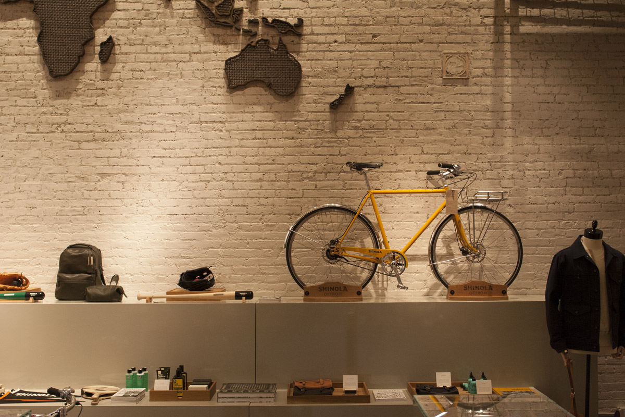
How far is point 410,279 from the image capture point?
13.8 feet

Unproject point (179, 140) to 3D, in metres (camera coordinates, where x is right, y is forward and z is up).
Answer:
(-1.29, 4.27, 0.66)

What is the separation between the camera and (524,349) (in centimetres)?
347

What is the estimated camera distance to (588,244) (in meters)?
3.13

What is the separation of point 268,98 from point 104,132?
5.36ft

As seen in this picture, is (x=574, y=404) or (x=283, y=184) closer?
(x=574, y=404)

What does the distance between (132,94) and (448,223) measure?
3.33 meters

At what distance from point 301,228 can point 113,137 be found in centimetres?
204

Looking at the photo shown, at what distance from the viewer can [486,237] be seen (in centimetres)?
421

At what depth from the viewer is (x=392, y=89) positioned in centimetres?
429

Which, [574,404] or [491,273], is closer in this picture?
[574,404]

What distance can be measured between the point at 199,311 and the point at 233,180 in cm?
133

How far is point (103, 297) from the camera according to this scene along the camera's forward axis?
361 centimetres

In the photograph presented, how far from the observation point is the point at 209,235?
13.9ft

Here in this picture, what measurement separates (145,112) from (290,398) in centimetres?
296

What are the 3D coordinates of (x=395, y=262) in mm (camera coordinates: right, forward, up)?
(736, 3889, -477)

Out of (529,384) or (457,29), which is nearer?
(529,384)

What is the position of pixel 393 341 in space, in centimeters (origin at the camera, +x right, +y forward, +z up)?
(64, 346, -104)

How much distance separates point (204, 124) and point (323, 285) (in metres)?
1.95

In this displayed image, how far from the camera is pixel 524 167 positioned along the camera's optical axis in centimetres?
426

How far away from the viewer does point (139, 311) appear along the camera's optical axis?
11.5 ft
